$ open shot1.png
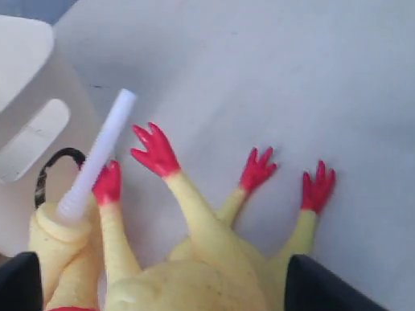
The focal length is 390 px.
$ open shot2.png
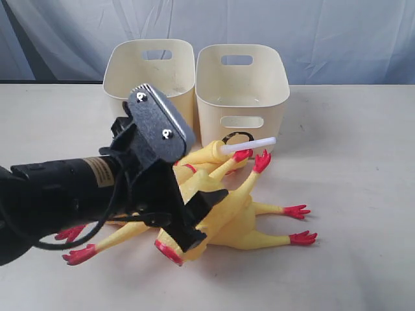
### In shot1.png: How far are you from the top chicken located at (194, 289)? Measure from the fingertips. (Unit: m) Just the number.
0.053

